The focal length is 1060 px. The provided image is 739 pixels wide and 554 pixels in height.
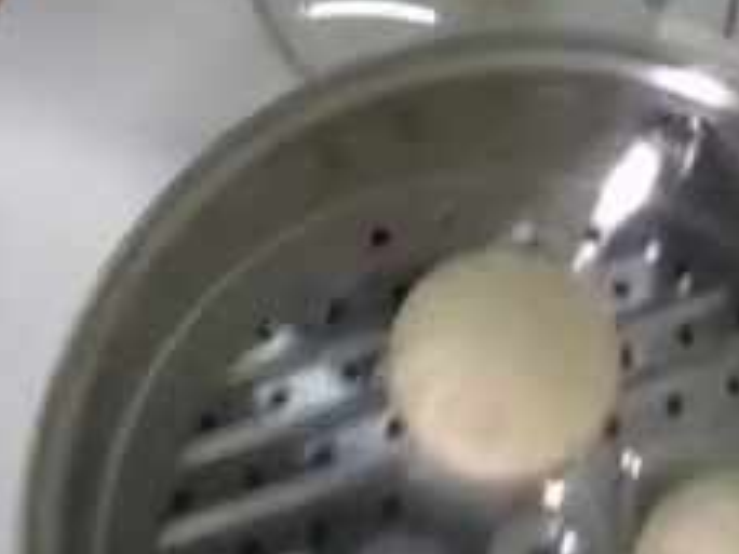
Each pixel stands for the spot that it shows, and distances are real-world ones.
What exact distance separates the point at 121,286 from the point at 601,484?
0.17m

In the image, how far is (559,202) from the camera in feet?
1.28

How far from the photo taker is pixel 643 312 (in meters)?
0.37

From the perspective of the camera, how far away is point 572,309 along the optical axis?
13.28 inches

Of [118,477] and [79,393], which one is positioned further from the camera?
[118,477]

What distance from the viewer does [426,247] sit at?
38.3cm

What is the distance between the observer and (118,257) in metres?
0.30

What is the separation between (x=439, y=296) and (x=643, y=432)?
3.43 inches

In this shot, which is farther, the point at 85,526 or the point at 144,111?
the point at 144,111

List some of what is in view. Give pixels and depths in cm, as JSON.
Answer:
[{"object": "steamer", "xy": [150, 357], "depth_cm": 33.9}]

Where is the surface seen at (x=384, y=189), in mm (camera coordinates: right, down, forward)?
(6, -30, 387)

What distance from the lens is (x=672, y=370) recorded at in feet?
1.20

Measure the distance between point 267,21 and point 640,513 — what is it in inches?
13.91

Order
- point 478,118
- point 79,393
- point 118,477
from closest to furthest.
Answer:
point 79,393 → point 118,477 → point 478,118

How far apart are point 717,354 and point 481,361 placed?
0.10 metres

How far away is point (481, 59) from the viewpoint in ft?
1.08

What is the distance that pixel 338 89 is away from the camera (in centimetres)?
31.8

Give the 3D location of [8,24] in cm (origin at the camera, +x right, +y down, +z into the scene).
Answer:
(-18.6, -12.9, 57.9)
